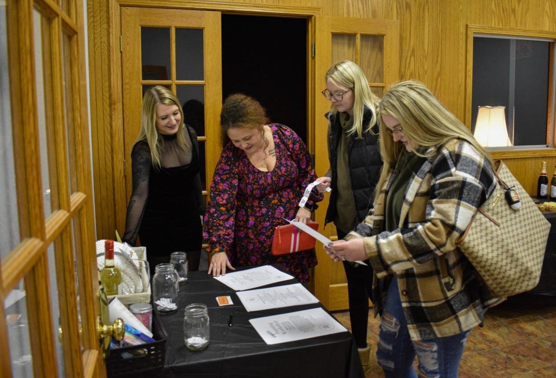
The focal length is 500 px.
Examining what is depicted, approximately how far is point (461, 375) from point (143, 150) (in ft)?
6.89

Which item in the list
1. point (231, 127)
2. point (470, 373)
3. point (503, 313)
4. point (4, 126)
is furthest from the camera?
point (503, 313)

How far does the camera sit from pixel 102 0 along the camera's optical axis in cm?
305

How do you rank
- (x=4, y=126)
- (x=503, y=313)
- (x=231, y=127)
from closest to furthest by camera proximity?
(x=4, y=126) < (x=231, y=127) < (x=503, y=313)

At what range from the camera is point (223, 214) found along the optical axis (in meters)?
2.37

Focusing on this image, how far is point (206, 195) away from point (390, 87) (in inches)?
78.1

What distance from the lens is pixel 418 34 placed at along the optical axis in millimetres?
3802

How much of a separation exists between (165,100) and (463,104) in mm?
2531

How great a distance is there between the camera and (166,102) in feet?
8.32

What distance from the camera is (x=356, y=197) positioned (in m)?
2.53

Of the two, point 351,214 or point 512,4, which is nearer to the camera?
point 351,214

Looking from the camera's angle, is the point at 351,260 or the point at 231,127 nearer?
the point at 351,260

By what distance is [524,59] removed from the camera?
444 cm

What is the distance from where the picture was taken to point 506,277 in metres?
1.51

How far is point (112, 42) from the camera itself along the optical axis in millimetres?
3066

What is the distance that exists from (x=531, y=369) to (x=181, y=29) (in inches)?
115

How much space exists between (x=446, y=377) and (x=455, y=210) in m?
0.58

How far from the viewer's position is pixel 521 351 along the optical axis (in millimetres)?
3038

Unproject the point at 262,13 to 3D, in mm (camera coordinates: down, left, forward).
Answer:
(-1197, 108, 3393)

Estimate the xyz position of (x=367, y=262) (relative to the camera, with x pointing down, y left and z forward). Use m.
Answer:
(0.38, -0.46, 2.56)

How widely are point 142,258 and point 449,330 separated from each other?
1216mm

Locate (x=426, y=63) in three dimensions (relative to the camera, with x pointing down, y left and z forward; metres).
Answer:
(-0.97, -1.15, 3.85)

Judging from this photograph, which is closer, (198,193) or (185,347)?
(185,347)
